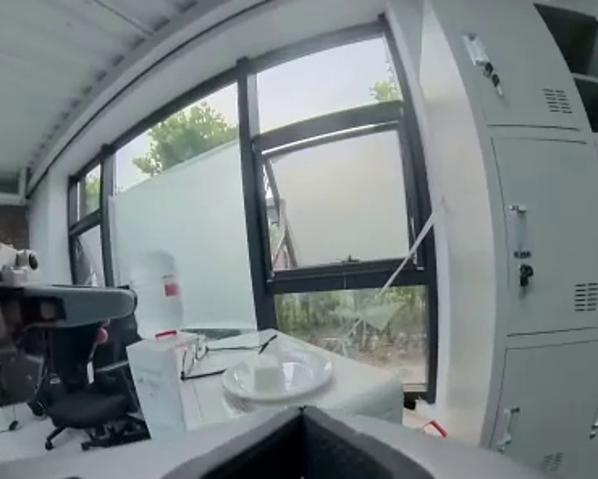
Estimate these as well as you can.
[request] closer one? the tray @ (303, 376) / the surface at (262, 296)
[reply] tray @ (303, 376)
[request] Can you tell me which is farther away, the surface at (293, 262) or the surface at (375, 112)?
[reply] surface at (293, 262)
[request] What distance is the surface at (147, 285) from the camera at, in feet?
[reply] 3.4
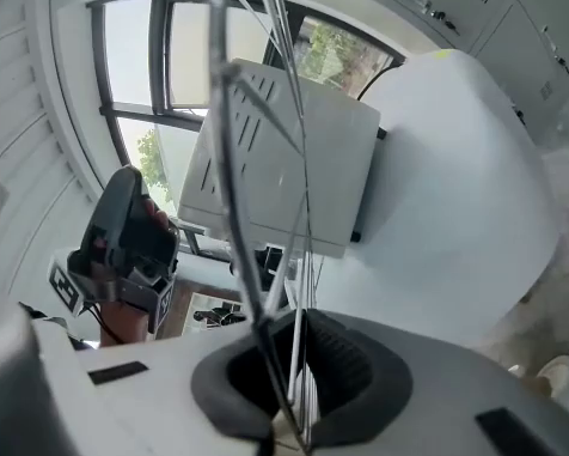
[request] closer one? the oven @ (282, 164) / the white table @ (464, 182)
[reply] white table
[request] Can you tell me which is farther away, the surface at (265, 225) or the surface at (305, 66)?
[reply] surface at (305, 66)
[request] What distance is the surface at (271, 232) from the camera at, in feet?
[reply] 0.8
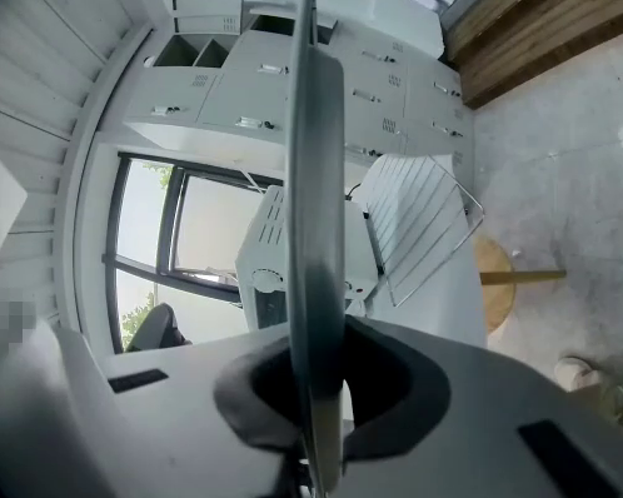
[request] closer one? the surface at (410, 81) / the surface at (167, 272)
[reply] surface at (410, 81)
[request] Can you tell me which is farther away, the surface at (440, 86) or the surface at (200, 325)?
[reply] surface at (200, 325)
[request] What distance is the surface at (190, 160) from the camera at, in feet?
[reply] 3.9
